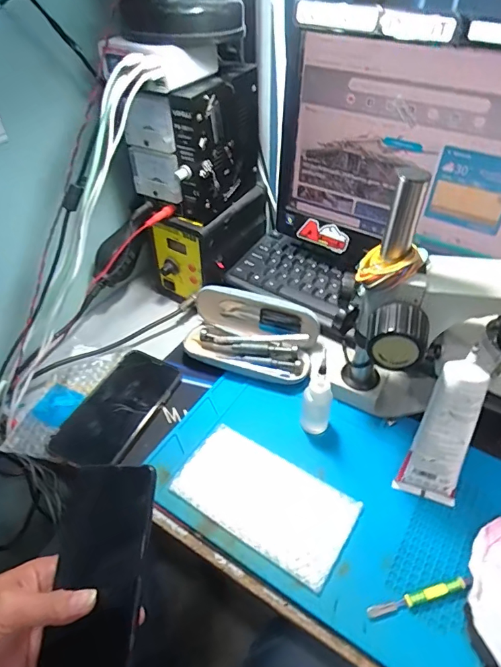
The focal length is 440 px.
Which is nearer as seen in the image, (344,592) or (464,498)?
(344,592)

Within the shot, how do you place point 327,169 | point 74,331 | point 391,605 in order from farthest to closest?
1. point 74,331
2. point 327,169
3. point 391,605

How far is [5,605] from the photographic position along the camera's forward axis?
308mm

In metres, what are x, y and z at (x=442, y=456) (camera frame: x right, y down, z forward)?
(0.179, 0.114, 0.408)

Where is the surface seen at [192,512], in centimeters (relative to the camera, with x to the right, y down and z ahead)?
(-5.6, 17.3, 42.4)

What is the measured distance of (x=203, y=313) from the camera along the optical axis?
0.597 m

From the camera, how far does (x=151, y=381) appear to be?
0.526 meters

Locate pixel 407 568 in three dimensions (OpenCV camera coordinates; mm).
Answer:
(140, 210, 392)

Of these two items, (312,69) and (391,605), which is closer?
(391,605)

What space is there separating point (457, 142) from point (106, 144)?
34.2 cm

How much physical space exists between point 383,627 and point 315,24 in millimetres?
554

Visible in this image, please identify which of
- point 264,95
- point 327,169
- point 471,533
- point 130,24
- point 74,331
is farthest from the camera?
point 264,95

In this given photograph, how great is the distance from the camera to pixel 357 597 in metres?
0.374

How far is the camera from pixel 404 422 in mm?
495

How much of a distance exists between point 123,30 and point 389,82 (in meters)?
0.275

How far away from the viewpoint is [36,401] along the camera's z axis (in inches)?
19.84

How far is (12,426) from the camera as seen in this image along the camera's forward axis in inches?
19.17

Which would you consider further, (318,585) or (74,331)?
(74,331)

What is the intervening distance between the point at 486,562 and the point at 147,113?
532 mm

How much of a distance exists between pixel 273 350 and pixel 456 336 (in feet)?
0.670

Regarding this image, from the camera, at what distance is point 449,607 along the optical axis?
1.209ft

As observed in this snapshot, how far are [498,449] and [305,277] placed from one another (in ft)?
0.996

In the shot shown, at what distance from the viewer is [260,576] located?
38.9cm
